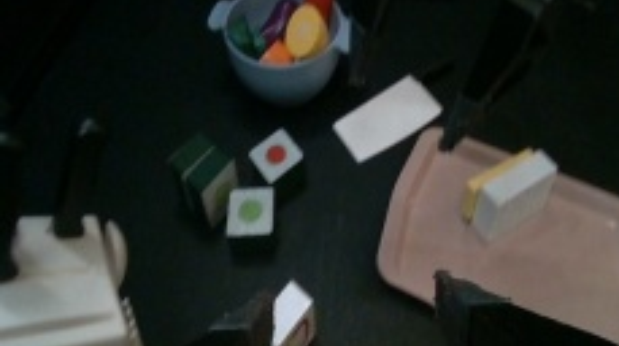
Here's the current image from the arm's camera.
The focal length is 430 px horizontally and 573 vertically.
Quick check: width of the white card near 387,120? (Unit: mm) Measured across, the white card near 387,120 comes to 47 mm.
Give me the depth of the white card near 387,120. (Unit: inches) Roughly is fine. Relative to the camera, the white card near 387,120 sits at a depth of 17 in.
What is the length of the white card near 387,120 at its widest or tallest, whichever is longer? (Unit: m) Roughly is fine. In real life, the white card near 387,120 is about 0.10 m long.
